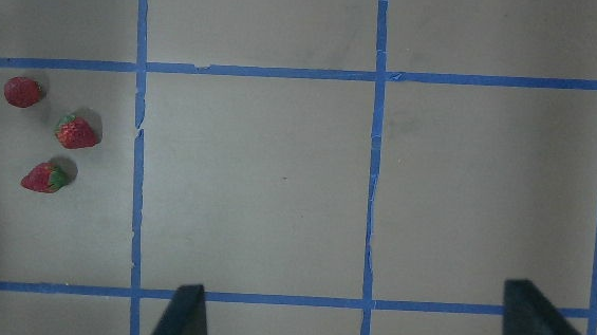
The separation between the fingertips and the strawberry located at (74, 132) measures 403 millimeters.
